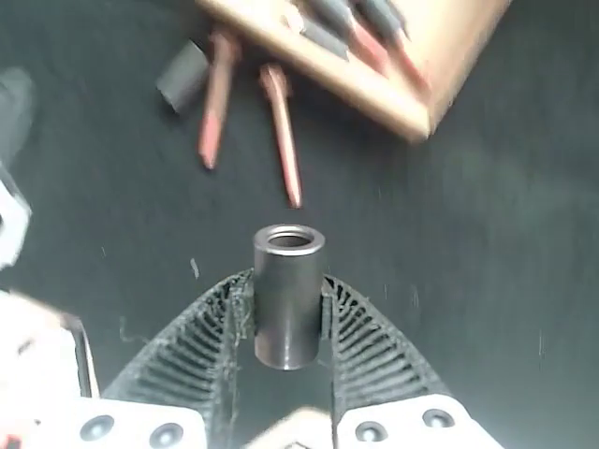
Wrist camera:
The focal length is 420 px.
the dark grey sleeve estimated length (millimeters)	42
the dark grey sleeve - width (millimeters)	19
line length the dark grey sleeve near x=287, y=310 to the cardboard box near x=393, y=94 (millimeters)	166
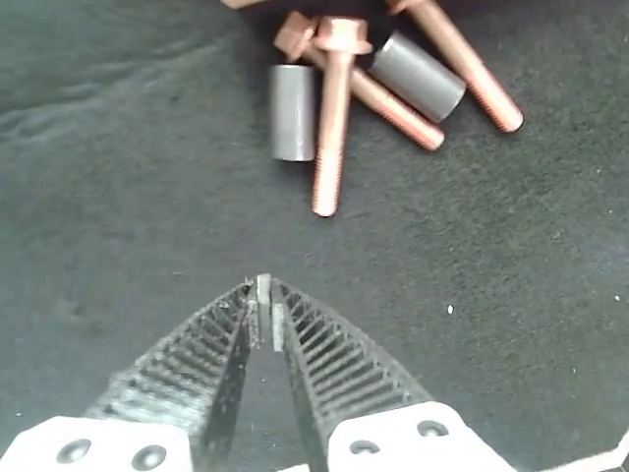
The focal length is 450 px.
the sleeve estimated length (millimeters)	35
the sleeve - width (millimeters)	18
line length the sleeve near x=293, y=110 to the bolt near x=333, y=118 (millimeters)	15
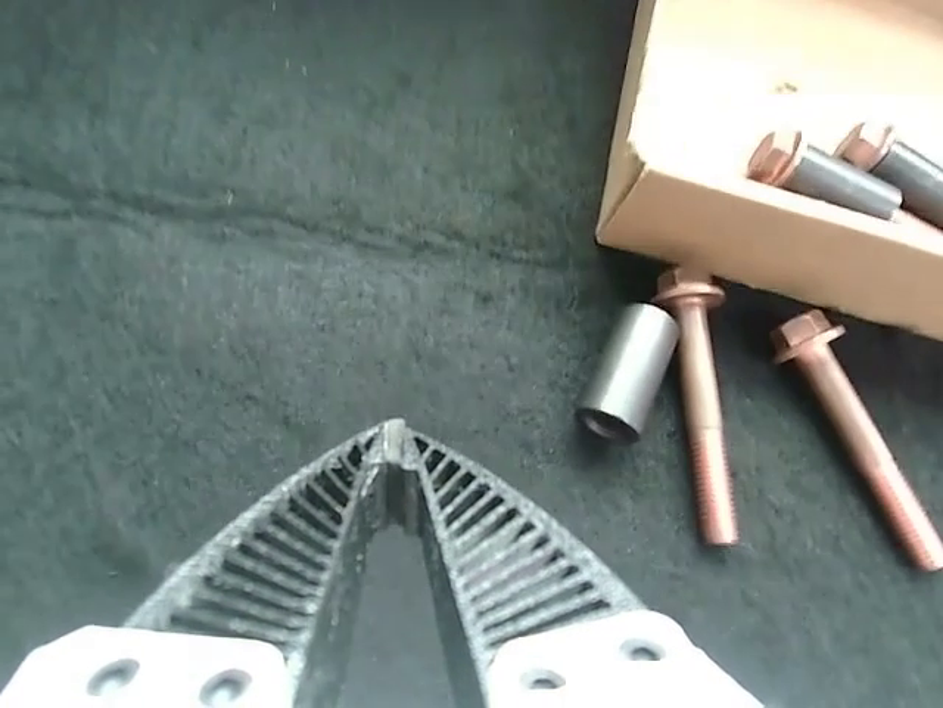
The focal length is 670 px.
the loose sleeve estimated length (millimeters)	39
the loose sleeve - width (millimeters)	17
line length the bolts near x=706, y=415 to the loose sleeve near x=629, y=373 (millimeters)	25
